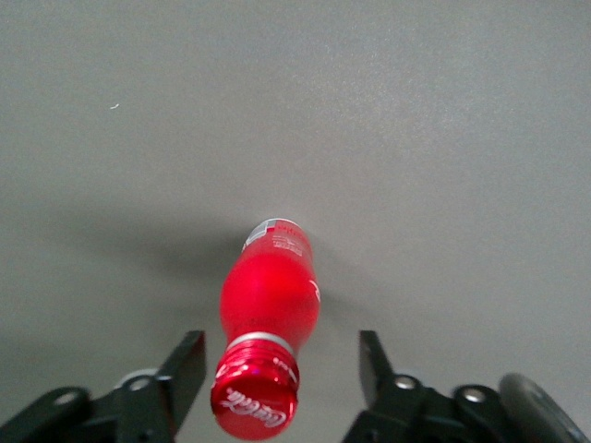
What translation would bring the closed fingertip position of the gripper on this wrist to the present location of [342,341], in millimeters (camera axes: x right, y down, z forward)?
(45, 48, 145)

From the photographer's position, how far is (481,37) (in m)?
0.26

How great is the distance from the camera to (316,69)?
0.858 feet

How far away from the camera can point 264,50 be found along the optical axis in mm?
258

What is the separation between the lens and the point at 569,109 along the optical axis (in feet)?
0.90

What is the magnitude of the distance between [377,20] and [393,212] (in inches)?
5.62

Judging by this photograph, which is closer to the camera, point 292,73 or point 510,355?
point 292,73

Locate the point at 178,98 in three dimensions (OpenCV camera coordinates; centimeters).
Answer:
(-8.9, -9.2, 26.2)

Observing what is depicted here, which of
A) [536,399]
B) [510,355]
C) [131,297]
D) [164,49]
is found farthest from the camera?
[510,355]

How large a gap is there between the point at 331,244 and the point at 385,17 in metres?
0.17

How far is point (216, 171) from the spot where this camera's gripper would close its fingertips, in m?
0.16

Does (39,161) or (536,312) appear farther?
(536,312)

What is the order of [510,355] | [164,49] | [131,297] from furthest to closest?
[510,355] > [131,297] > [164,49]

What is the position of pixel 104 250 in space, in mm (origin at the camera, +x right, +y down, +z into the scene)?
(-154, 23, 279)

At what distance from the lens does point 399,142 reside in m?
0.27

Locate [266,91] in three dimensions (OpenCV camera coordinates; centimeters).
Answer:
(-2.5, -9.7, 26.3)

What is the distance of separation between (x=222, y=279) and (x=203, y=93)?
143mm

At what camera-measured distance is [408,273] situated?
0.29 metres

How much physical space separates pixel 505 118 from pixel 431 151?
0.06m

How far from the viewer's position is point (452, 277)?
29.5 cm

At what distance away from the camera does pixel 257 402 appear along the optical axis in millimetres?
96

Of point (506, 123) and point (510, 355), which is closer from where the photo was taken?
point (506, 123)

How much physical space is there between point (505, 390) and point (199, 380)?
0.11 m

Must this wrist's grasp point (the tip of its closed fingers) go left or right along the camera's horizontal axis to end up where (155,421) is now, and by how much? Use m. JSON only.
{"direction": "left", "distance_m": 0.032}

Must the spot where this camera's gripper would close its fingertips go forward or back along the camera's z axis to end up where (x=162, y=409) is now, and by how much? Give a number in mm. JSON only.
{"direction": "back", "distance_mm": 47}

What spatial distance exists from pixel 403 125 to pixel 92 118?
23.3cm

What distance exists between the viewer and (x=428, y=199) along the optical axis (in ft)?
0.93
